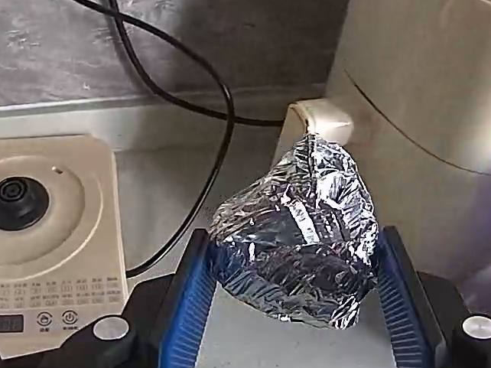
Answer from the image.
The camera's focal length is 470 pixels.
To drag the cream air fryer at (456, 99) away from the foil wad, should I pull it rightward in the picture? yes
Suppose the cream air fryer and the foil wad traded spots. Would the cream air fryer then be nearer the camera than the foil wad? yes
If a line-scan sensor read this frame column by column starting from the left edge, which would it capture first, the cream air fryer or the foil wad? the foil wad
